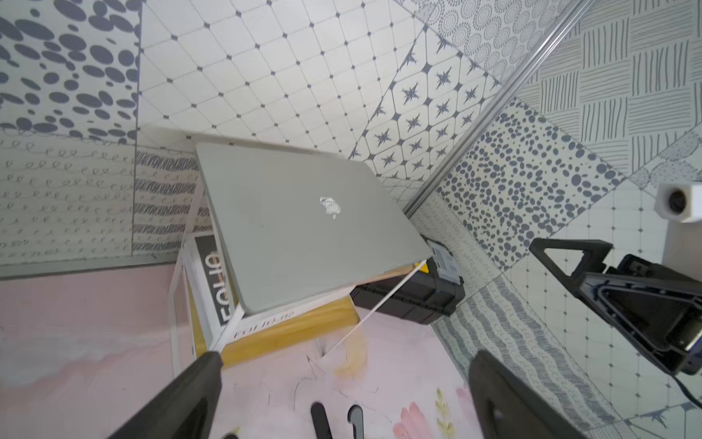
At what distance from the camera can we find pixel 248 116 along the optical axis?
42.4 centimetres

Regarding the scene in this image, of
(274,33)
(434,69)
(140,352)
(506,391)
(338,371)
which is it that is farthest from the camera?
(338,371)

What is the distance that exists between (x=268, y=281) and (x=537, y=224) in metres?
0.723

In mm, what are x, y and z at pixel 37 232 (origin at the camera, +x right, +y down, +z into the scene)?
(-502, 20, 418)

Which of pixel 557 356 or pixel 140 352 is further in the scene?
pixel 557 356

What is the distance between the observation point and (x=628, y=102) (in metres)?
0.568

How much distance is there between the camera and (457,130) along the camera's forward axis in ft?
2.569

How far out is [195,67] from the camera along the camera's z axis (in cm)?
34.4

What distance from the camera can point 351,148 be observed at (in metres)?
0.621

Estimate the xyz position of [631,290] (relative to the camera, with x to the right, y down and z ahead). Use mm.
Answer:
(277, 65, 271)

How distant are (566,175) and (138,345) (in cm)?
95.8

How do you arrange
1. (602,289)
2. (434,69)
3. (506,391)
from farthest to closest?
(434,69)
(602,289)
(506,391)

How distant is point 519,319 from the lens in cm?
73.6

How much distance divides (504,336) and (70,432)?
2.987 feet

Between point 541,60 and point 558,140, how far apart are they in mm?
195

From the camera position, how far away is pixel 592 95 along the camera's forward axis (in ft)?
2.002

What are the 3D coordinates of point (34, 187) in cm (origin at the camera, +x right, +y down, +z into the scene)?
(-44.5, -4.2, 36.5)

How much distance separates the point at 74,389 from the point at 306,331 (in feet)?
1.133

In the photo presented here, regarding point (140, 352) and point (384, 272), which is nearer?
point (384, 272)

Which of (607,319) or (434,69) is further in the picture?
(434,69)

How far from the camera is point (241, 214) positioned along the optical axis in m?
0.275

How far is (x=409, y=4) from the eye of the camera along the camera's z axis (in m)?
0.435

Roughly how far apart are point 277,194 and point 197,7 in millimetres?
221
